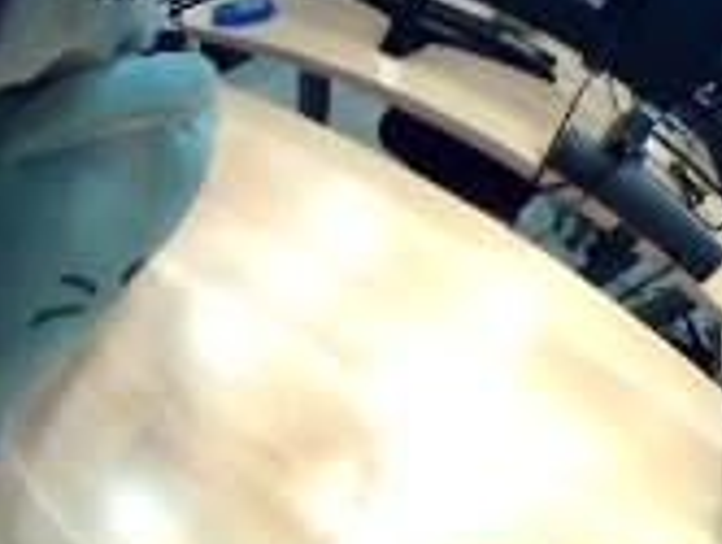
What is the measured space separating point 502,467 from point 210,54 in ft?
7.789

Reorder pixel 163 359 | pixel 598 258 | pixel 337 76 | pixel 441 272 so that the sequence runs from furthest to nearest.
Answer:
pixel 598 258, pixel 337 76, pixel 441 272, pixel 163 359

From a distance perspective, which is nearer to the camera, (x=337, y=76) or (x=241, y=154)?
(x=241, y=154)

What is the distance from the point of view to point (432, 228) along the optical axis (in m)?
0.387

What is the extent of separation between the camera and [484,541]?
0.212m

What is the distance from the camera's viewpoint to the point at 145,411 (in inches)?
10.14

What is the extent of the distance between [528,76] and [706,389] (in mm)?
639

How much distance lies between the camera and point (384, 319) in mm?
320

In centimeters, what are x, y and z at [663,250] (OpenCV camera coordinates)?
(39.8, -4.5, 32.1)

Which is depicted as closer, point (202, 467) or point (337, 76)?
point (202, 467)

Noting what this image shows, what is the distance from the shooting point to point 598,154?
0.329 metres

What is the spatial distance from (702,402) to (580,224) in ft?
3.983

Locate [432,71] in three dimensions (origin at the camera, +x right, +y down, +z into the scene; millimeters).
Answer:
(96, -314, 464)

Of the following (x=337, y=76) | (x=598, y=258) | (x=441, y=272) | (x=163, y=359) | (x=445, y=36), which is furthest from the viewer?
(x=598, y=258)

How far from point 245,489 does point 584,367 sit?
1.213ft

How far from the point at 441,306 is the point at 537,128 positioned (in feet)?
1.053

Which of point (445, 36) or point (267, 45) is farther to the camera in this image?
point (445, 36)

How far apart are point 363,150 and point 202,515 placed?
44.8 centimetres

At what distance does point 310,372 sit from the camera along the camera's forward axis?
0.288m

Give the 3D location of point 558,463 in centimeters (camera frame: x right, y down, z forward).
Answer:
(19.0, 18.9, 24.9)

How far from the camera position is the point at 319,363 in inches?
11.53

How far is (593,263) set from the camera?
0.808 meters

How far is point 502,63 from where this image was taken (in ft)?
1.735
